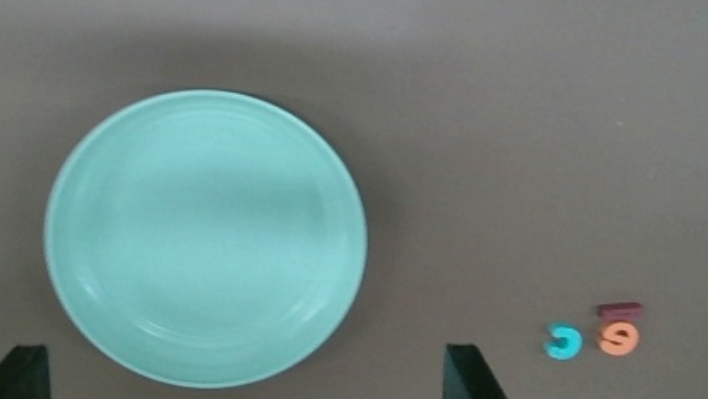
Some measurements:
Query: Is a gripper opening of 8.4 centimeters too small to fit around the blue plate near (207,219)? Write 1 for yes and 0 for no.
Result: 1
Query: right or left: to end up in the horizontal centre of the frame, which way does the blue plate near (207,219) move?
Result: right
